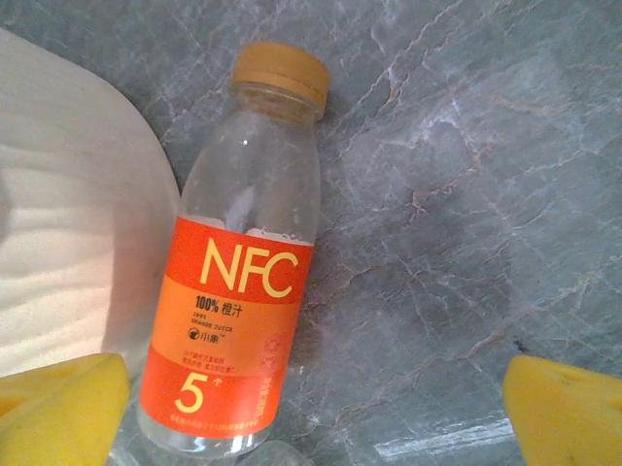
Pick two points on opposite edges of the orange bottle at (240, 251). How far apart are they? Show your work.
True size ≈ 5.3 cm
Endpoints: (173, 236), (308, 267)
Size in pixels = √((308 - 173)² + (267 - 236)²) = 139 px
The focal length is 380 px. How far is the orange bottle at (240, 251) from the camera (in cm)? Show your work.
Depth = focal length · true size / size in pixels = 380 · 5.3 / 139 = 14.5 cm
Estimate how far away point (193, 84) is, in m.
0.199
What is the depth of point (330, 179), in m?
0.182
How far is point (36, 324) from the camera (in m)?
0.119
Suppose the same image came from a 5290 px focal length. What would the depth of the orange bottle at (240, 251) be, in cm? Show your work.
Depth = focal length · true size / size in pixels = 5290 · 5.3 / 139 = 201.7 cm
